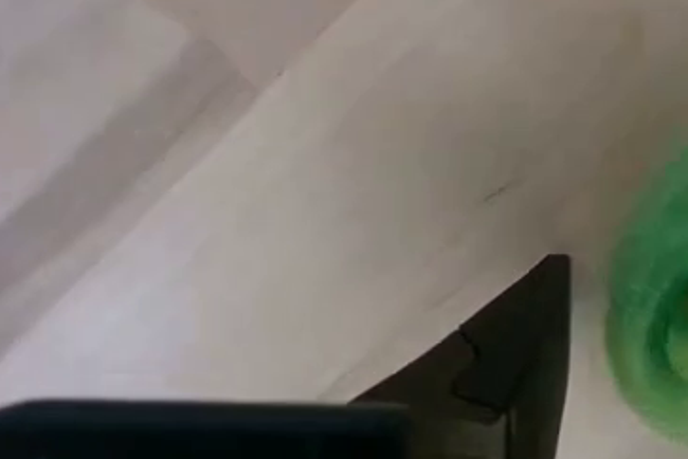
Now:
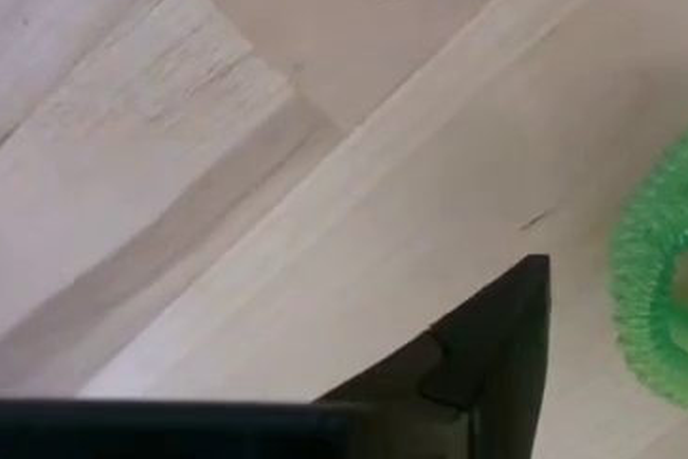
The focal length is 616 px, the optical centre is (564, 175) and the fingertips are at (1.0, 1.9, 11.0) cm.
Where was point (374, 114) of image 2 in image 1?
[295, 64]
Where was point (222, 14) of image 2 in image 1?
out of view
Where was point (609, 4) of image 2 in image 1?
out of view
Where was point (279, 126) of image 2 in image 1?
[181, 74]
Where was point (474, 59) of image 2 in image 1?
out of view
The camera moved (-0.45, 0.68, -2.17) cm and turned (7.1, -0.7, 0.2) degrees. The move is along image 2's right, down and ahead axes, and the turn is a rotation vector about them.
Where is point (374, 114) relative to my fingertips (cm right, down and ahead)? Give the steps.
Match in image 1: (295, 64)
Lens distortion: small
Without the rotation = (295, 64) rotated by (-7.1, 0.7, -0.2) degrees = (307, 143)
Parallax in x = 307 − 374 = -67 px
Pixels from centre = 307 − 564 = -257 px
Depth = (focal length × move right − pixels from centre × move ahead) ÷ parallax = (616 × (-0.45) − (-257) × (-2.17)) ÷ (-67) = (-277.2 − 557.69) ÷ (-67) = -834.89 ÷ (-67) = 12.5 cm
Right of the camera = (x − centre x) × depth ÷ focal length = (374 − 564) × 12.5 ÷ 616 = -3.9 cm
Down from the camera = (y − centre y) × depth ÷ focal length = (114 − 175) × 12.5 ÷ 616 = -1.2 cm
Offset = (right, down, depth) − fingertips = (-3.9, -1.2, 12.5) − (1.0, 1.9, 11.0) = (-4.9, -3.1, 1.5) cm
Between the fingers? no
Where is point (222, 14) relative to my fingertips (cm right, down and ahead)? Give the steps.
Match in image 1: out of view, so can't triangulate
Depth by eye ≈ 12.0 cm
Right of the camera = (x − centre x) × depth ÷ focal length = (222 − 564) × 12.0 ÷ 616 = -6.7 cm
Down from the camera = (y − centre y) × depth ÷ focal length = (14 − 175) × 12.0 ÷ 616 = -3.1 cm
Offset = (right, down, depth) − fingertips = (-6.7, -3.1, 12.0) − (1.0, 1.9, 11.0) = (-7.7, -5.0, 1.0) cm
Between the fingers? no
